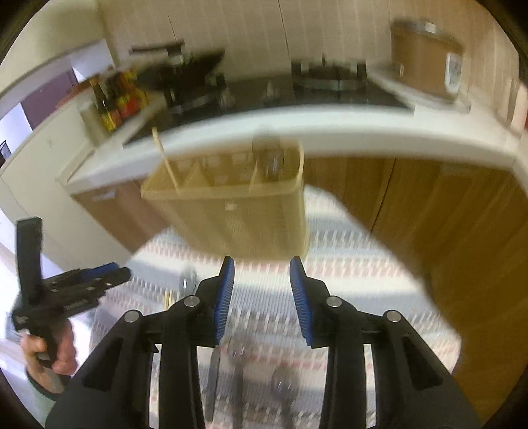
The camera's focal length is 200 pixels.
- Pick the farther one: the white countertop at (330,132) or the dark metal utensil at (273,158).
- My answer is the white countertop.
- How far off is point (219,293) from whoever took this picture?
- 3.3 inches, roughly.
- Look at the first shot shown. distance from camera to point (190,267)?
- Approximately 11.9 inches.
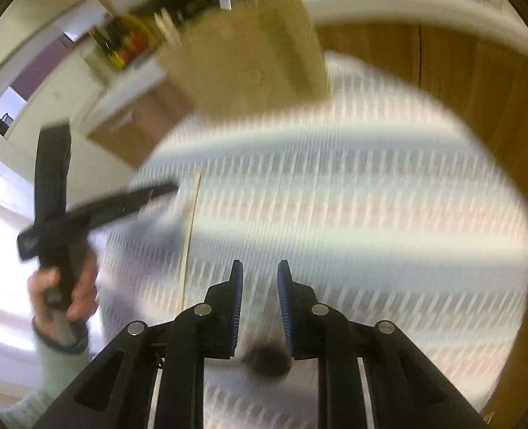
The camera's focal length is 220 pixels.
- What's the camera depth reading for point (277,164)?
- Depth: 9.3 inches.
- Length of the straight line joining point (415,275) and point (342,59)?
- roughly 12.8 inches
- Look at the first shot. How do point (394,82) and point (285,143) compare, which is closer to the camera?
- That's point (285,143).
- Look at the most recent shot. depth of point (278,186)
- Roughly 8.8 inches from the viewpoint.
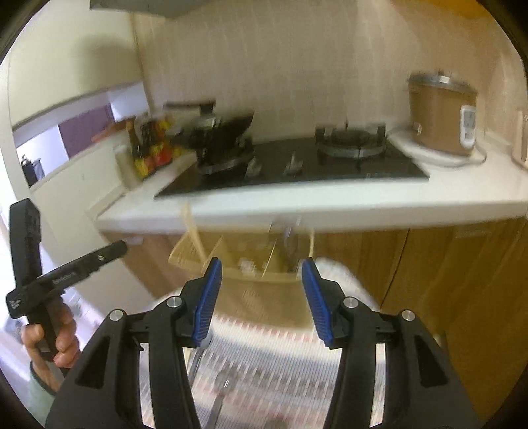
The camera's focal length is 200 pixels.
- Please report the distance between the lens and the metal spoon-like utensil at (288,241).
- About 9.1 inches from the camera.
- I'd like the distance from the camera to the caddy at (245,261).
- Maybe 12.0 inches.
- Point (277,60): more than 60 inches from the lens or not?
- No.
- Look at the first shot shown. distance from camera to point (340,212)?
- About 12.3 inches from the camera.
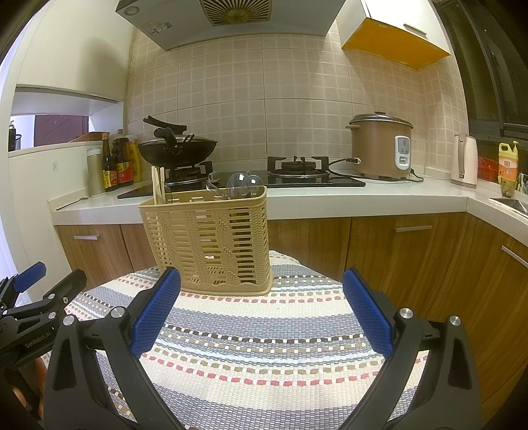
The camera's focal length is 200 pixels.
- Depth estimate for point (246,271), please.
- I'd estimate 10.8 inches.
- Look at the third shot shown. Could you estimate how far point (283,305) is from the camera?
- It's roughly 9.1 inches from the lens.
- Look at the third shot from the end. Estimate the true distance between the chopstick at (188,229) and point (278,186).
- ~4.7 inches
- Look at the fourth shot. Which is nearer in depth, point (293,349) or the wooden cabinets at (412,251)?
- Looks like point (293,349).
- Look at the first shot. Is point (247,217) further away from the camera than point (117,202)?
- No.
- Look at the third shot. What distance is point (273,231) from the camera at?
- Looks like 9.9 inches.
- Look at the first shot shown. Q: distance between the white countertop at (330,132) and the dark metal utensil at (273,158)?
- Just about 5.6 inches.
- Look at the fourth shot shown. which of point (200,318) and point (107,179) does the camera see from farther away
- Point (107,179) sits farther back.
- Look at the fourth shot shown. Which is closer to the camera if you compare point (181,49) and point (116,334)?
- That's point (116,334).
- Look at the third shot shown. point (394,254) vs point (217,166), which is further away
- That's point (217,166).
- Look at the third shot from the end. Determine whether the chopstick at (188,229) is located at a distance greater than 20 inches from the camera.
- No.
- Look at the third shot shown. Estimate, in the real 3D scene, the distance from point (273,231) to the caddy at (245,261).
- 3.3 inches
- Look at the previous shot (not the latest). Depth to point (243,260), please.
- It's roughly 12.0 inches from the lens.
